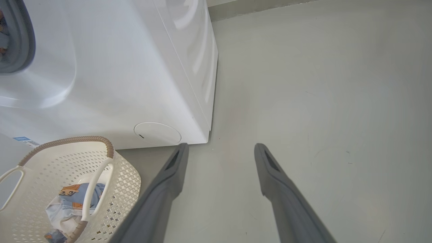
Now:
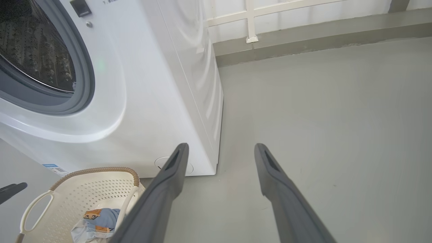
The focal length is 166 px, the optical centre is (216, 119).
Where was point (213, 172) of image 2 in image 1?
[205, 141]
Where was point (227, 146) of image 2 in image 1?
[222, 111]
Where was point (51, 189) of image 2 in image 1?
[20, 164]
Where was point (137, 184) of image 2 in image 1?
[111, 155]
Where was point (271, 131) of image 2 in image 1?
[273, 93]
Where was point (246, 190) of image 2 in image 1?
[243, 159]
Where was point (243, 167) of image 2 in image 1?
[240, 134]
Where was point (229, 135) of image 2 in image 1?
[224, 99]
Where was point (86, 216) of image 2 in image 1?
[62, 193]
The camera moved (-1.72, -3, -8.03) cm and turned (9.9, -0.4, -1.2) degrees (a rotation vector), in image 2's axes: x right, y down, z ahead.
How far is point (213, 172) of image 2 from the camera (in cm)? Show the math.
Match in image 1: (205, 141)
Lens distortion: small
Corrected for the turn = (205, 141) rotated by (-9.9, 0.4, 1.2) degrees = (205, 171)
Parallax in x = 205 - 213 = -8 px, too small to triangulate
Depth by eye ≈ 46.1 cm
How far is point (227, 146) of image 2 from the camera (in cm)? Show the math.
Match in image 1: (222, 111)
Lens distortion: small
Corrected for the turn = (222, 111) rotated by (-9.9, 0.4, 1.2) degrees = (223, 140)
Parallax in y = 140 - 146 = -6 px, too small to triangulate
Depth by eye ≈ 55.4 cm
